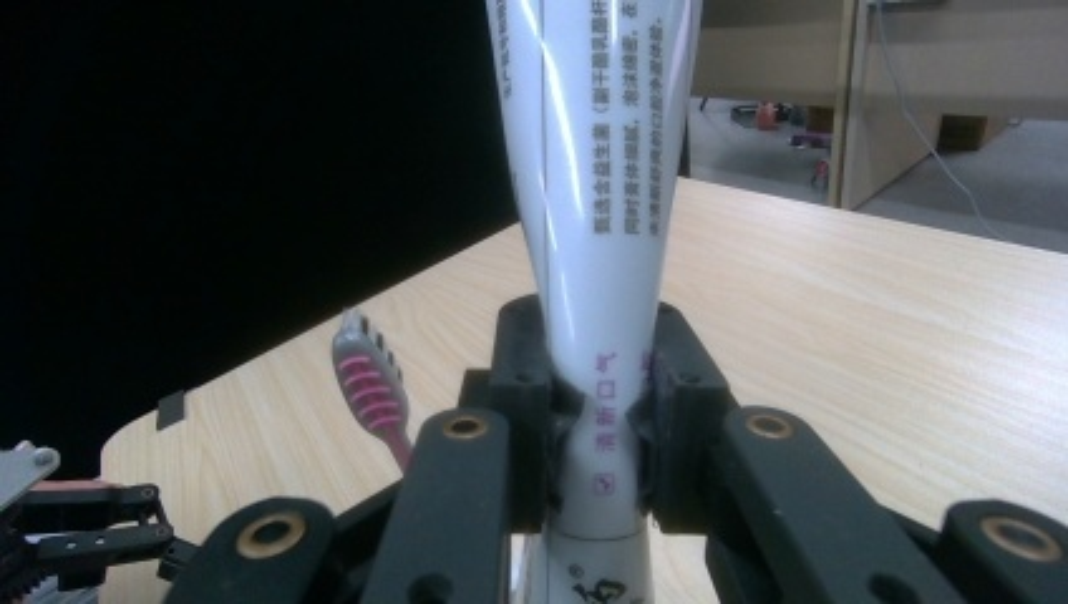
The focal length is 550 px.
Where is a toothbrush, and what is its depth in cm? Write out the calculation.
Location: (366, 366)
Opposite edges: (349, 402), (401, 376)
Span in pixels = √((401 − 349)² + (402 − 376)²) = 58 px
Physical span ≈ 1.4 cm
Distance from the camera = focal length × physical span ÷ span in pixels = 550 × 1.4 ÷ 58 = 13.3 cm
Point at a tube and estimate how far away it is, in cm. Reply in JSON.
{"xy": [590, 56], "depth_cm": 7.4}
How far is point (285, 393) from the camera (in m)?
0.430
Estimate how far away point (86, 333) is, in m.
0.481
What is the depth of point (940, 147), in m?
1.857
